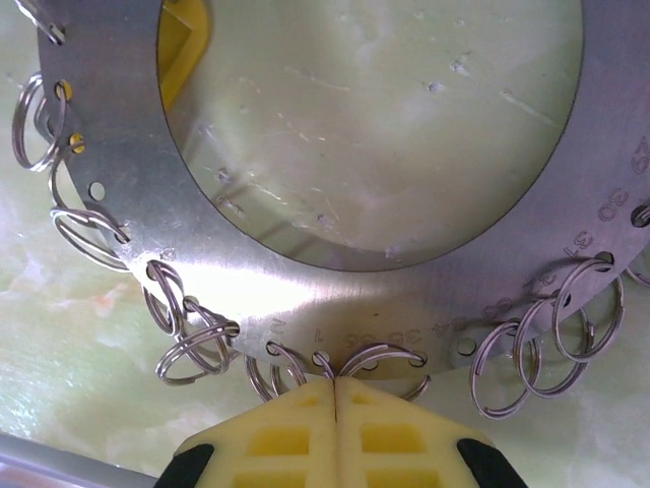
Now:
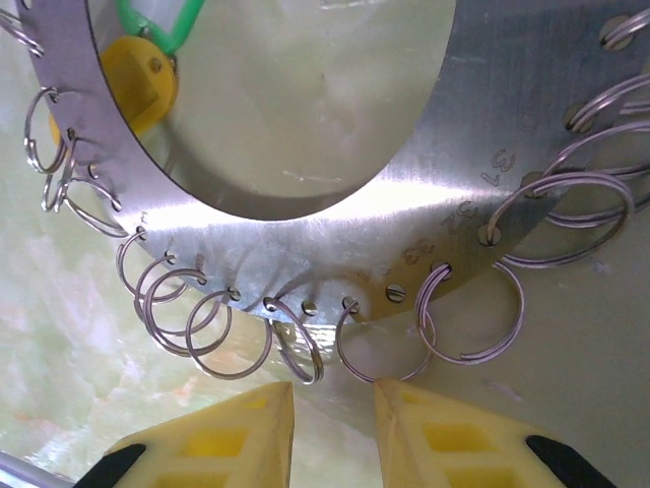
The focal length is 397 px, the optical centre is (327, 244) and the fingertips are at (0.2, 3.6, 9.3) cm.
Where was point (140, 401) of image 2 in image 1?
[40, 309]
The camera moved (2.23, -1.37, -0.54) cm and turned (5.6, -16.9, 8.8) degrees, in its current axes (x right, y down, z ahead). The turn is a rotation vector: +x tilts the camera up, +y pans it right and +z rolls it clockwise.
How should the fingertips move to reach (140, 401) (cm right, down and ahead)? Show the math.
Match in image 1: (40, 309)
Lens distortion: small
Without the rotation = (40, 309) rotated by (-5.6, 16.9, -8.8) degrees = (200, 368)
Shift in x = 200 − 140 = 60 px
Pixels from centre = 200 − 327 = -127 px
Depth = (focal length × move right − pixels from centre × move ahead) ÷ shift = (397 × 2.23 − (-127) × (-0.54)) ÷ 60 = (885.31 − 68.58) ÷ 60 = 816.73 ÷ 60 = 13.6 cm
Right of the camera = (x − centre x) × depth ÷ focal length = (140 − 327) × 13.6 ÷ 397 = -6.4 cm
Down from the camera = (y − centre y) × depth ÷ focal length = (401 − 244) × 13.6 ÷ 397 = 5.4 cm
From the fingertips = (right, down, depth) − fingertips = (-6.4, 5.4, 13.6) − (0.2, 3.6, 9.3) = (-6.6, 1.8, 4.3) cm
Between the fingers? no
